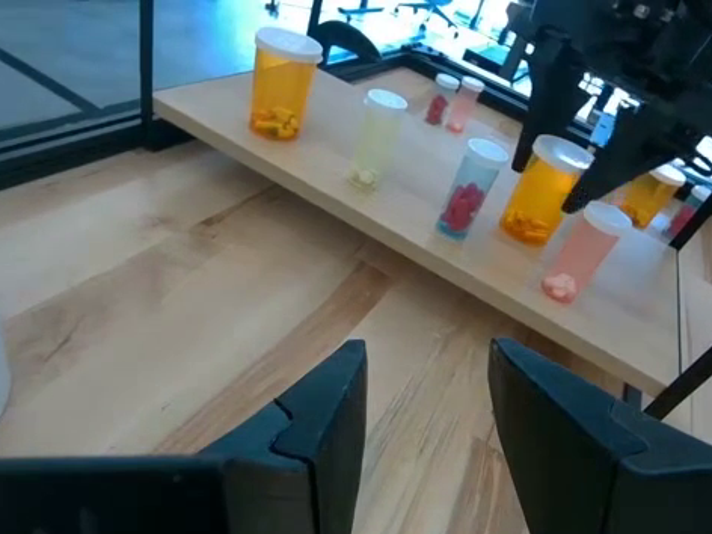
Find the distance between the pink bottle at (605, 224) and the camera. Answer in inches. Round it.
11
how wide would u say the pink bottle at (605, 224) is
Answer in inches. Round it.
1
